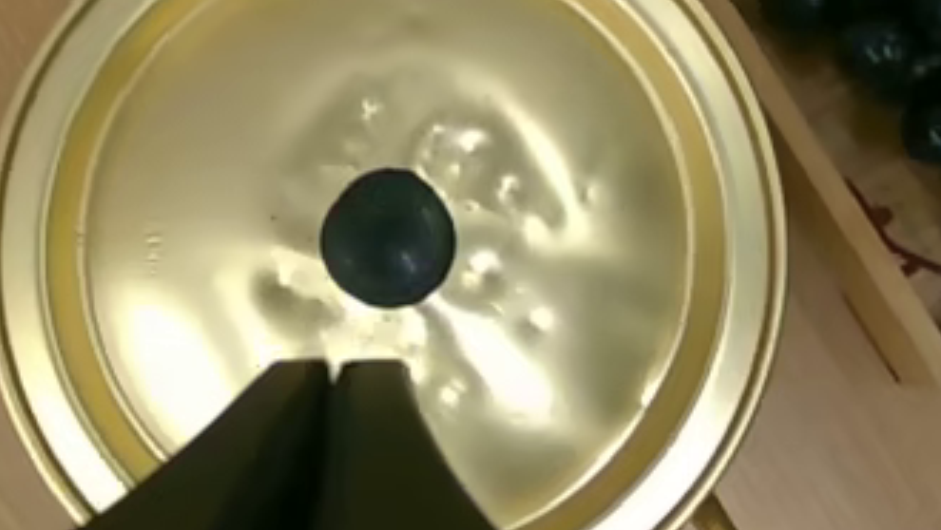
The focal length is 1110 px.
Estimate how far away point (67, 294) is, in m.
0.234
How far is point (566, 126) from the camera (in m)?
0.243
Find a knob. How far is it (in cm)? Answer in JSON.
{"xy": [383, 235], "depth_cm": 21.0}
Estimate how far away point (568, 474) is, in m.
0.235
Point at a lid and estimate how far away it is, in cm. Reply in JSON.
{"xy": [243, 143], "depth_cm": 23.8}
